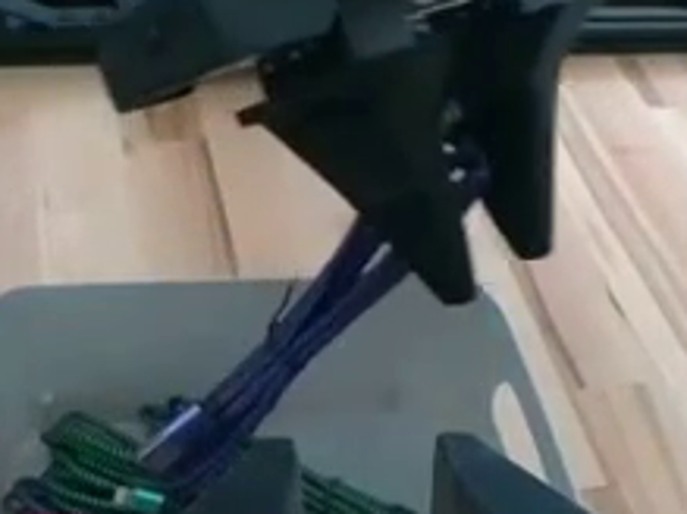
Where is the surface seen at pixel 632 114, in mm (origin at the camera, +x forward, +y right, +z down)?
(634, 174, -86)

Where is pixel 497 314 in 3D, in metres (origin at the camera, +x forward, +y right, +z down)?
(0.383, 0.057, 0.022)

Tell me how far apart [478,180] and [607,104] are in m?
0.35

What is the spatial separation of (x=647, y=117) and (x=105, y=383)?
400mm

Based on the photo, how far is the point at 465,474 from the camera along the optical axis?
0.10 m

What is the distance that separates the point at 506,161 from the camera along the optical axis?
0.31 m

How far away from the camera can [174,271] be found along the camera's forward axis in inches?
18.86

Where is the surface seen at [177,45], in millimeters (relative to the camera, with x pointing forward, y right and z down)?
(224, -37, -46)

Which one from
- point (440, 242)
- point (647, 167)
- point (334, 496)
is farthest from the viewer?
point (647, 167)

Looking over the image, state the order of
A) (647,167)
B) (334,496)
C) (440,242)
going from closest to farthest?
(440,242), (334,496), (647,167)

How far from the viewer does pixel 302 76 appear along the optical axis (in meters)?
0.26

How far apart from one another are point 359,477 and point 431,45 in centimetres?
20.8

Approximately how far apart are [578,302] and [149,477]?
0.810 ft

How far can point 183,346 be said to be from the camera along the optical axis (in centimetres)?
37.9

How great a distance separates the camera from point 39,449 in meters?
0.37

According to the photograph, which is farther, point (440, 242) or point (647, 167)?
point (647, 167)

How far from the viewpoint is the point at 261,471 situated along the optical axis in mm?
91

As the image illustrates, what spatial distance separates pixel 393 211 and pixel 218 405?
0.12 metres

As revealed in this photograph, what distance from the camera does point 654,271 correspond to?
537 millimetres

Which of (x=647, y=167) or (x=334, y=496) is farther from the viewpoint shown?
(x=647, y=167)

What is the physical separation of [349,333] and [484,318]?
0.173 ft

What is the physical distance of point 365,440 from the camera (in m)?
0.42
